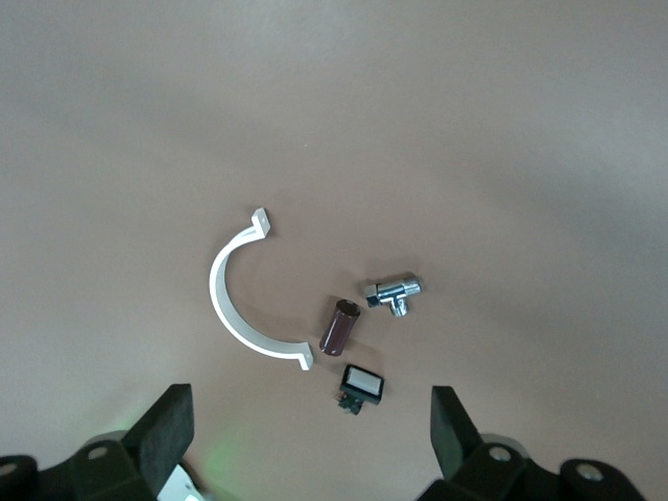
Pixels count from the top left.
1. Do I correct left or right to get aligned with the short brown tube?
right
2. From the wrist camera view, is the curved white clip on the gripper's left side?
yes
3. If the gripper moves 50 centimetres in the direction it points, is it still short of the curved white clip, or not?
no
